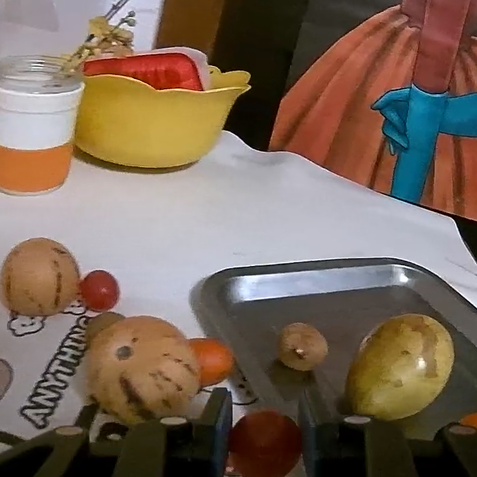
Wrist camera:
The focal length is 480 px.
### Measuring in pixels up from the bottom edge of the photo, is the white-and-orange jar at [32, 99] at a greater height than the small orange fruit at [215, 359]?
yes

### Supposing the image were spun a quarter turn four times, would the red cherry tomato at [99, 292] lie to the left or right of the small orange fruit at [215, 359]?
left

### Which should a helper touch first if told to work through the objects from left to right in this photo, the white-and-orange jar at [32, 99] or the small orange fruit at [215, 359]?
the white-and-orange jar

### Compared with the white-and-orange jar at [32, 99], does the red cherry tomato at [99, 292] have more room between it and the photo's top edge?
yes

### If this photo were mirrored horizontally, would the small brown nut-like fruit at [301, 344] appear to the right or left of the red cherry tomato at [99, 292]?
left

### Would lifting the white-and-orange jar at [32, 99] straight up in the picture leave it on the right side of the image?
no

